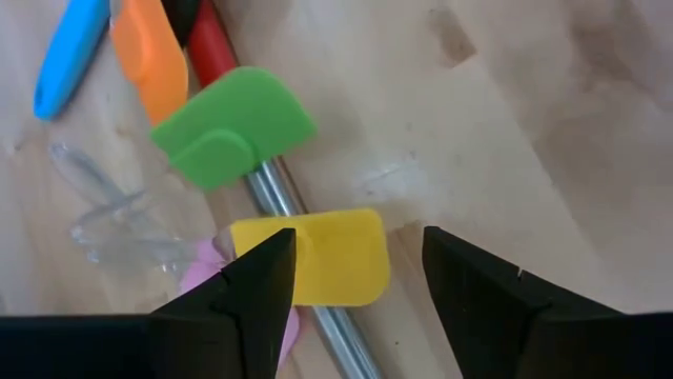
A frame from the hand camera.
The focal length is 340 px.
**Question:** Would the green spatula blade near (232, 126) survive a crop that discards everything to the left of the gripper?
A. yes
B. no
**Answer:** B

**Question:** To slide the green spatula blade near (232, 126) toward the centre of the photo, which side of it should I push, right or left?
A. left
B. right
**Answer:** A

